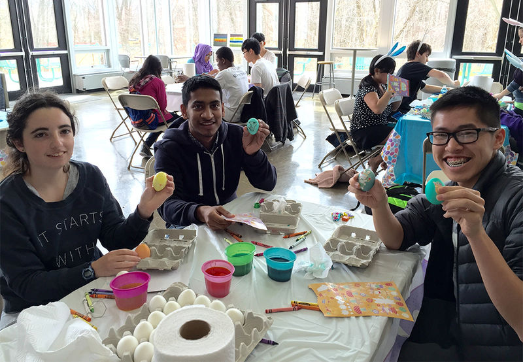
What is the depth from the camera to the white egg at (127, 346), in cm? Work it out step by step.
Edge pixels: (131, 335), (131, 356)
Real size across the view ≈ 4.7 cm
Size in the image = 356 − 335 = 21 px
Focal length ≈ 390 px
Distance from the camera = focal length × real size ÷ size in the image = 390 × 4.7 ÷ 21 = 87.3 cm
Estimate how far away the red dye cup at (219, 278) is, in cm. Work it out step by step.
Edge pixels: (217, 259), (217, 298)
Real size across the view ≈ 11.3 cm
Size in the image = 298 − 259 = 39 px
Distance from the camera = focal length × real size ÷ size in the image = 390 × 11.3 ÷ 39 = 113.0 cm
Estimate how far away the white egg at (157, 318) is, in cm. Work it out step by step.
Edge pixels: (163, 312), (152, 326)
Real size across the view ≈ 4.2 cm
Size in the image = √((163 − 152)² + (326 − 312)²) = 18 px
Distance from the camera = focal length × real size ÷ size in the image = 390 × 4.2 ÷ 18 = 91.0 cm
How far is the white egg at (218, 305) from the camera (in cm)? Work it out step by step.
Edge pixels: (210, 303), (226, 309)
Real size across the view ≈ 4.3 cm
Size in the image = √((226 − 210)² + (309 − 303)²) = 17 px
Distance from the camera = focal length × real size ÷ size in the image = 390 × 4.3 ÷ 17 = 98.6 cm
